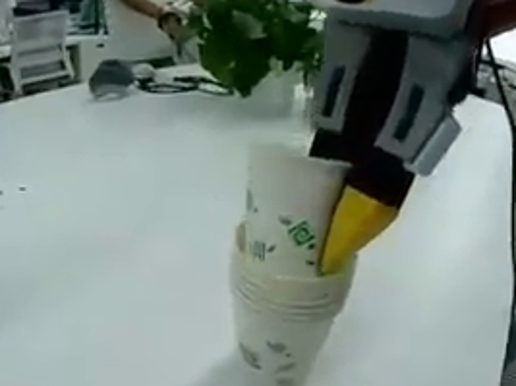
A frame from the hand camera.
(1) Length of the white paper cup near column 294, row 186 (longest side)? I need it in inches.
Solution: Around 2.6 in long.
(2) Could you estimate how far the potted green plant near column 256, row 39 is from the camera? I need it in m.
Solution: Approximately 0.732 m.
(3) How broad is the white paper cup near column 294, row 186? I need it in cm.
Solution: Best guess: 4.5 cm.
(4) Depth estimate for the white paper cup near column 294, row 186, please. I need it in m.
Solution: I'd estimate 0.196 m.
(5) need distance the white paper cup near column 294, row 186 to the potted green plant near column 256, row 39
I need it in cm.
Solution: Just about 64.4 cm.
